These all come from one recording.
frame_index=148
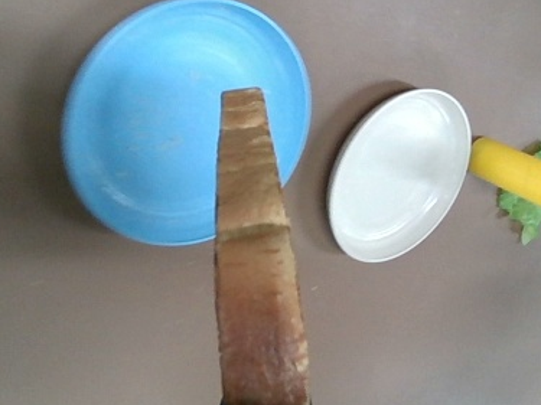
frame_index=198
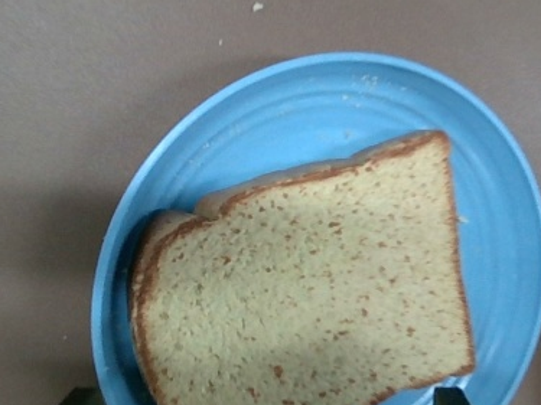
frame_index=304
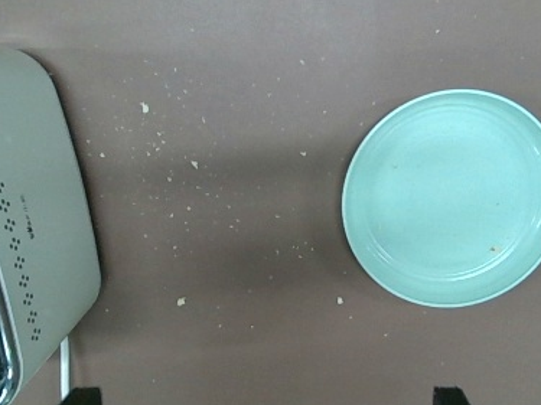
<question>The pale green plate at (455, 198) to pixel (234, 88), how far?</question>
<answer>~22.1 cm</answer>
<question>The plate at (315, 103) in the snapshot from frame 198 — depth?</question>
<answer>~22.5 cm</answer>
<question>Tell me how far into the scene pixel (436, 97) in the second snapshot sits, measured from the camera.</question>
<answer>~22.6 cm</answer>
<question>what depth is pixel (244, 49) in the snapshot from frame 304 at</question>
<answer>~48.0 cm</answer>
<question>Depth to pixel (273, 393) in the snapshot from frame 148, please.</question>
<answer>~11.4 cm</answer>
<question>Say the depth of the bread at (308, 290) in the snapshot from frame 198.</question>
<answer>~21.7 cm</answer>
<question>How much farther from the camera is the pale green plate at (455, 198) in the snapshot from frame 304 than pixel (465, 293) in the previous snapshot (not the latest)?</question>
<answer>25.9 cm</answer>
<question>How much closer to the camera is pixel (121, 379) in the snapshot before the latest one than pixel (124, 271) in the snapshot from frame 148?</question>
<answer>26.9 cm</answer>
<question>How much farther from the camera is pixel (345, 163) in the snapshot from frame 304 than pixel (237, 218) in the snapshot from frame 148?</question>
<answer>37.1 cm</answer>
